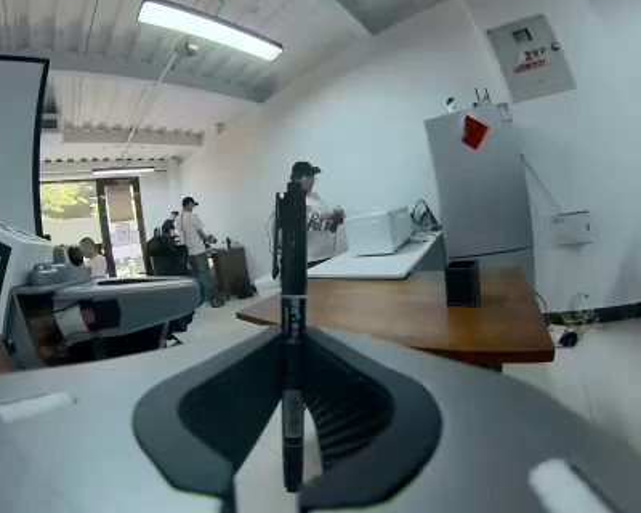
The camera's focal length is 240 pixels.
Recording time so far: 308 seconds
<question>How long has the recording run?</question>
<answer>It has run for 308 seconds.</answer>
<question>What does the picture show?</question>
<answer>A gripper holds a black pen-like object upright in a white-walled room with people, a wooden table and a grey fridge in the background.</answer>
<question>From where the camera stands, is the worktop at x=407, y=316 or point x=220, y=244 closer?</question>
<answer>The worktop at x=407, y=316.</answer>
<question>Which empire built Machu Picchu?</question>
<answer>The Inca Empire built Machu Picchu.</answer>
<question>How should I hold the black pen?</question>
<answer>Gently, around the middle of its barrel.</answer>
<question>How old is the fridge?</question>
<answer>Can't tell from the photo.</answer>
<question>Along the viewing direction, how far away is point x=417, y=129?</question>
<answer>About 6.0 feet.</answer>
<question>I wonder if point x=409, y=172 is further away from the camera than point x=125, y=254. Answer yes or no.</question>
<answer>No.</answer>
